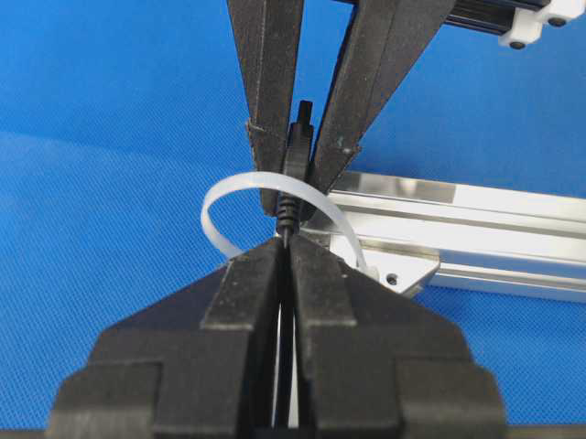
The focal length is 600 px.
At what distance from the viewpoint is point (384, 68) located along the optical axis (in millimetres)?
142

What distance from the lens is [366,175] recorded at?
0.200 metres

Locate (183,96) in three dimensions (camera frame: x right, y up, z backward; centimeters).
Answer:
(-4.4, 5.5, -25.0)

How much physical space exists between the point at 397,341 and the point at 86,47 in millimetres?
224

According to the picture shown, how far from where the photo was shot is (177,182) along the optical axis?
9.04 inches

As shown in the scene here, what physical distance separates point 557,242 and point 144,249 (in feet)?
0.464

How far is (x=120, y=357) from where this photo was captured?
82mm

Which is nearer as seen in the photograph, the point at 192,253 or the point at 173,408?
the point at 173,408

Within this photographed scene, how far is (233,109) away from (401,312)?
169mm

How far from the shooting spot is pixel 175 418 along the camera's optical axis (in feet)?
0.255

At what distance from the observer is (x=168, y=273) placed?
0.694ft

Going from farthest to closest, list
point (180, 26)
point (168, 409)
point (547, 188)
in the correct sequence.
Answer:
1. point (180, 26)
2. point (547, 188)
3. point (168, 409)

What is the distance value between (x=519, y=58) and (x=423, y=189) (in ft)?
0.360

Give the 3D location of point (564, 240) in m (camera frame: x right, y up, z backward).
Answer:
(0.089, -0.004, -0.193)

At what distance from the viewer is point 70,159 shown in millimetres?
233

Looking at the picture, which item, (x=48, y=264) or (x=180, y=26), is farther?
(x=180, y=26)

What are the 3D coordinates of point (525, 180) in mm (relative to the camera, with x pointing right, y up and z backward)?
(93, 19, -235)

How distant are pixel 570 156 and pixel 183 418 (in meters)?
0.216

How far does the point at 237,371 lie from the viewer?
3.25 inches

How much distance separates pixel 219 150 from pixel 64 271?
7.4cm

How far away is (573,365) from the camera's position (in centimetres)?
20.1

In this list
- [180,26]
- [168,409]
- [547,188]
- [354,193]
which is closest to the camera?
[168,409]

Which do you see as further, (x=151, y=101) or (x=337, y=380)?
(x=151, y=101)
